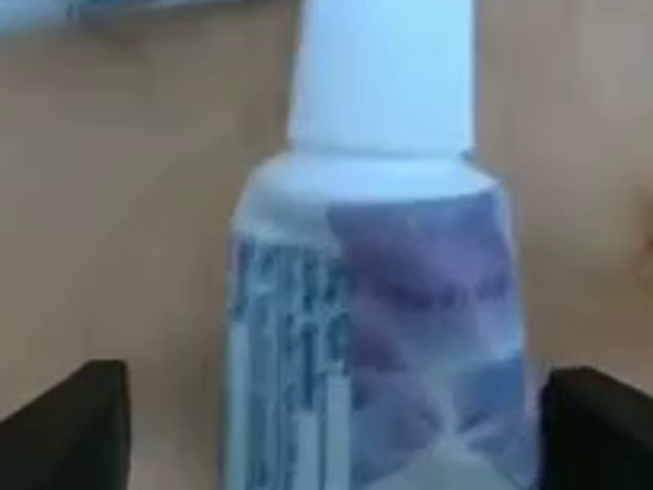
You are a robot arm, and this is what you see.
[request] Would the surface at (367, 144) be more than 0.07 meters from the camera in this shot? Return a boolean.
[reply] true
